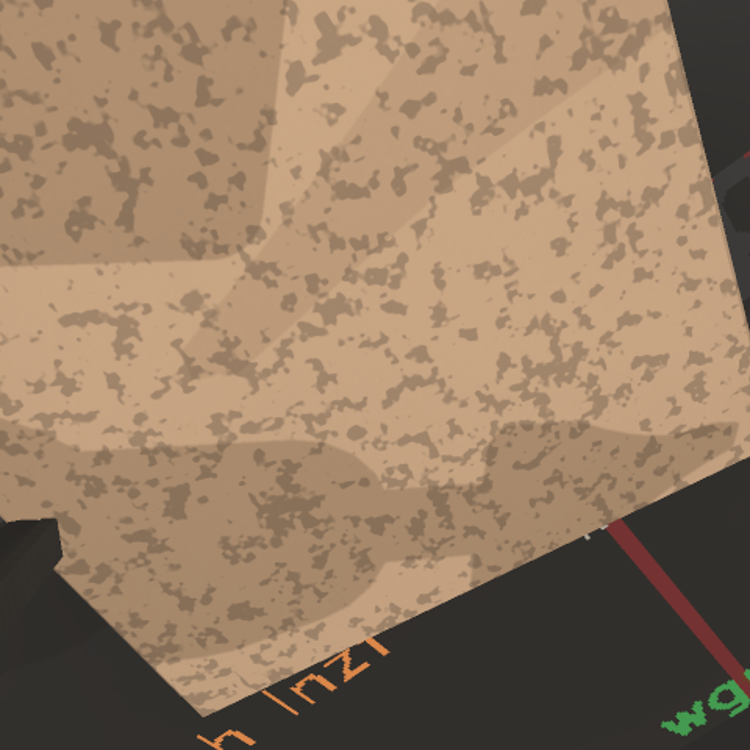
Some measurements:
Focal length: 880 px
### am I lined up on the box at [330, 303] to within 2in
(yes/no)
yes

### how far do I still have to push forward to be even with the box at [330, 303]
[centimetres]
2.5cm

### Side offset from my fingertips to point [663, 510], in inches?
right: 1.5in

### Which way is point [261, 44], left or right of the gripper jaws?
left

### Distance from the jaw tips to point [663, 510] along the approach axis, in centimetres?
7.6cm

